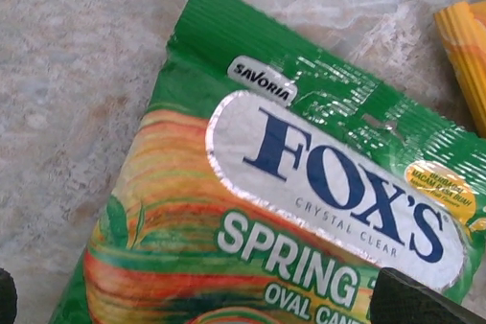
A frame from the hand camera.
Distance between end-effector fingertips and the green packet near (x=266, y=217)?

Roughly 0.027 metres

